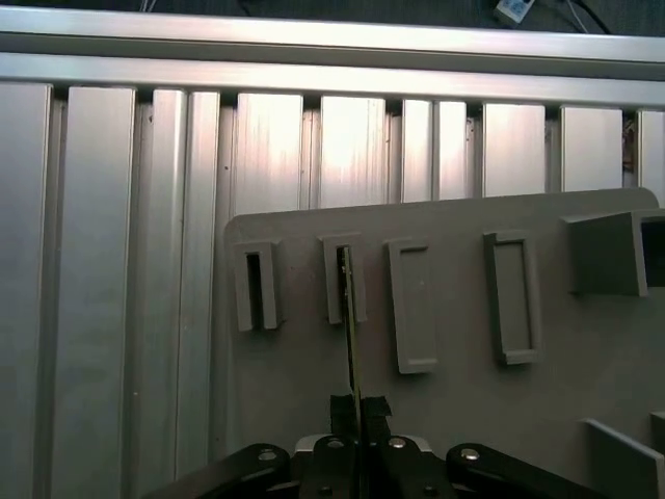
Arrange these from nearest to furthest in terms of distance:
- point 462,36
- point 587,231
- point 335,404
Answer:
point 335,404 → point 587,231 → point 462,36

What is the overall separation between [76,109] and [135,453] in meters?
0.164

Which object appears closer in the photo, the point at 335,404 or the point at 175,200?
the point at 335,404

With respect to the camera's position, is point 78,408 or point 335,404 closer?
point 335,404

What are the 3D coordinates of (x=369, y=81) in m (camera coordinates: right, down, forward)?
(0.019, -0.084, 0.199)

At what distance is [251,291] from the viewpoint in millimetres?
171

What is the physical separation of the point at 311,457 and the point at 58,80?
20.3 cm

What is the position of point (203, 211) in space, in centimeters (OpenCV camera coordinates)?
(-6.0, -2.1, 19.5)

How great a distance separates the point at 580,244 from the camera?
0.609ft

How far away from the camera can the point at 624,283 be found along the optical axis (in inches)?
6.36

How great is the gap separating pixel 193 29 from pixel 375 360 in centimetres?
17.8

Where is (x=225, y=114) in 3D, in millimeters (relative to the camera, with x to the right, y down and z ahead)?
(-51, -69, 200)

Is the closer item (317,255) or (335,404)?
(335,404)

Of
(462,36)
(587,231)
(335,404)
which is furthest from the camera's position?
(462,36)

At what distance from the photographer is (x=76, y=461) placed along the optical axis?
7.36 inches

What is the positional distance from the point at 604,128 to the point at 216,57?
0.194m

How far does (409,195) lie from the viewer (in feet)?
0.649

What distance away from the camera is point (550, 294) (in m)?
0.191

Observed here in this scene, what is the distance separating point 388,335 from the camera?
7.34 inches

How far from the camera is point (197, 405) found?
191 mm

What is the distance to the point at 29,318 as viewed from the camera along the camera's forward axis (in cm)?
18.9

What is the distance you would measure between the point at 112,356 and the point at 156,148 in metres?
0.100

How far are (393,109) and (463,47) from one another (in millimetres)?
46
